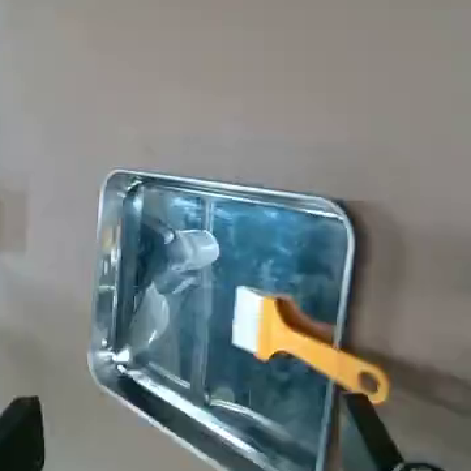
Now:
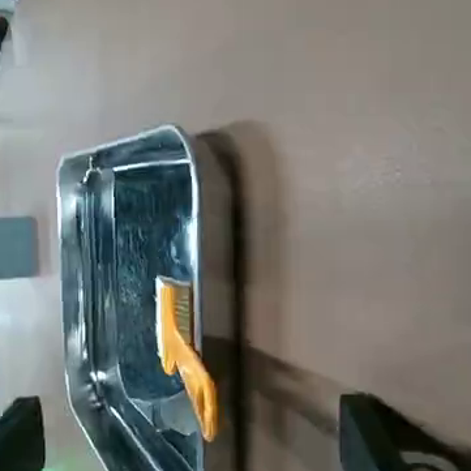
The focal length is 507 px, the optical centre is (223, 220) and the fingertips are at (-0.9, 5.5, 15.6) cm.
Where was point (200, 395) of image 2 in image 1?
[362, 376]
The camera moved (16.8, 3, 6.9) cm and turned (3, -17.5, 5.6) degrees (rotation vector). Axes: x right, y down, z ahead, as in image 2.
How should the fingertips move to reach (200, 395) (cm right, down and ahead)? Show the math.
Match in image 1: (362, 376)
Lens distortion: small
With the camera's turn undone = (362, 376) rotated by (-3, 17.5, -5.6) degrees = (575, 407)
Disparity in x = 575 - 200 = 375 px
Pixels from centre = 575 - 223 = 352 px
Depth = (focal length * move right - pixels from centre * move ahead) / disparity = (507 * 16.8 - 352 * 6.9) / 375 = (8517.6 - 2428.8) / 375 = 6088.8 / 375 = 16.2 cm
Right of the camera = (x - centre x) * depth / focal length = (200 - 223) * 16.2 / 507 = -0.7 cm
Down from the camera = (y - centre y) * depth / focal length = (395 - 220) * 16.2 / 507 = 5.6 cm
From the fingertips = (right, down, depth) - fingertips = (-0.7, 5.6, 16.2) - (-0.9, 5.5, 15.6) = (0.2, 0.1, 0.6) cm
Would closing now pinch that exact spot? maybe
